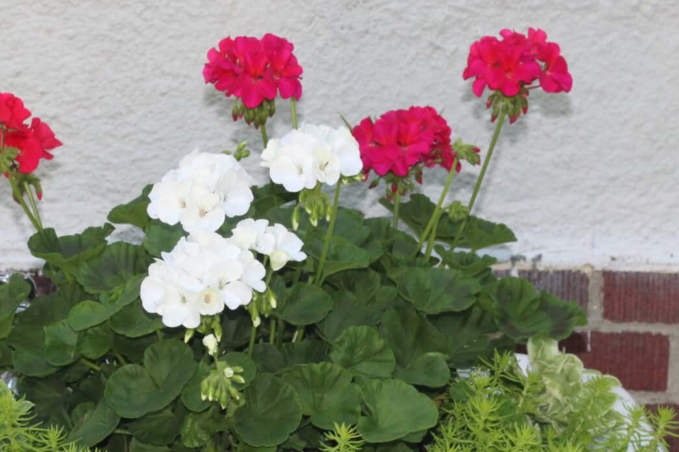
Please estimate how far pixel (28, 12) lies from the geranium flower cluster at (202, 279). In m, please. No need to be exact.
0.7 meters.
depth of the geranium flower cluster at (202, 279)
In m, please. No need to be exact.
1.4 meters.
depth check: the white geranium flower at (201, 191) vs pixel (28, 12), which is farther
Pixel (28, 12).
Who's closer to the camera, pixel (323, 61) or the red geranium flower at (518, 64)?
The red geranium flower at (518, 64).
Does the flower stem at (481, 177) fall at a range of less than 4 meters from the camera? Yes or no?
Yes.
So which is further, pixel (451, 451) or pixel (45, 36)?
Pixel (45, 36).
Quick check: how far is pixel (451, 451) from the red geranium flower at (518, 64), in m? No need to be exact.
0.3 meters.
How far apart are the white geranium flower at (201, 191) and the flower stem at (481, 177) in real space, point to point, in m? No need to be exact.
0.3 meters.
